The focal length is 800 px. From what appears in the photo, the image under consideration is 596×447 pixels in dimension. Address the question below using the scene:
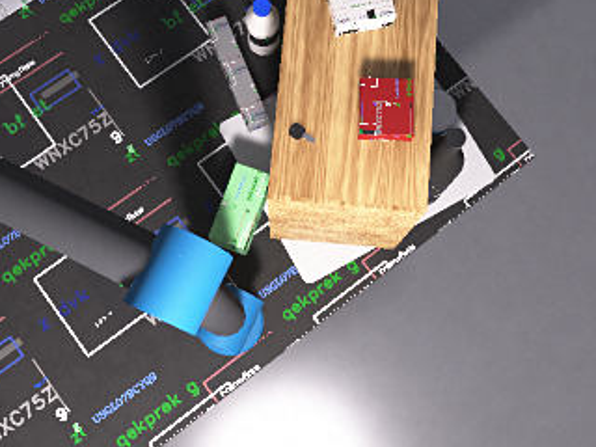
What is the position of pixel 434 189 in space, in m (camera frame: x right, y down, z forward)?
(0.223, -0.056, 1.293)

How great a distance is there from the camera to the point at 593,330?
2271mm

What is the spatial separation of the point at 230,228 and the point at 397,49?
412 mm

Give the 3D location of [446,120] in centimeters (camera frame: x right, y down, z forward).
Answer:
(26.6, -18.5, 142.2)

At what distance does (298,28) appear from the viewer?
1144mm

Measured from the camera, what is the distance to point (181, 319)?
32.71 inches

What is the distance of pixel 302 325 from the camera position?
54.59 inches

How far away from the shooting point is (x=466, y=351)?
2.254m

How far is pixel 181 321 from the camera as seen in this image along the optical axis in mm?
831

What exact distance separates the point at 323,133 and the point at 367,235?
0.253 m

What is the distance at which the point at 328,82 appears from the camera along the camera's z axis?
113.0 centimetres

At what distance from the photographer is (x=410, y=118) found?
1095 millimetres

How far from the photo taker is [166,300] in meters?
0.825

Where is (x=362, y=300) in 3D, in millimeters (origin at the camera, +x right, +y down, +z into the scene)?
(183, 219, 2275)
